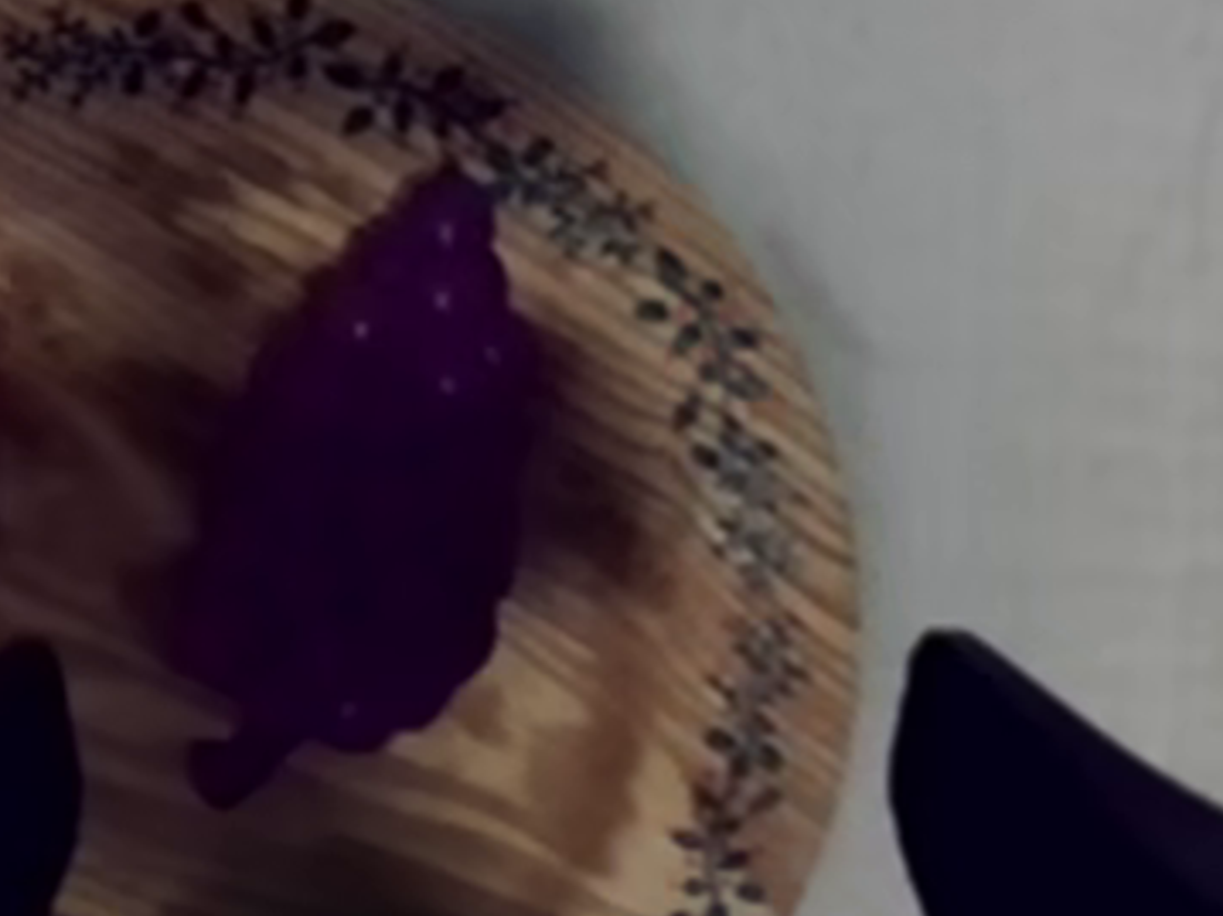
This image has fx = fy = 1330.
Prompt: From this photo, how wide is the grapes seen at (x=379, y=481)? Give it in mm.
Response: About 62 mm.

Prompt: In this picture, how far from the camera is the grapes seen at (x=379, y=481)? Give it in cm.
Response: It's about 23.9 cm away.

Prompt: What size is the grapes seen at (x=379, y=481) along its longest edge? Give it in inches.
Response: close to 5.0 in

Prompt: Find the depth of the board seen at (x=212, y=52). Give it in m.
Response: Estimated at 0.266 m.

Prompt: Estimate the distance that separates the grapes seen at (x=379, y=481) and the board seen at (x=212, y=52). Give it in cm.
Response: I get 10.0 cm.

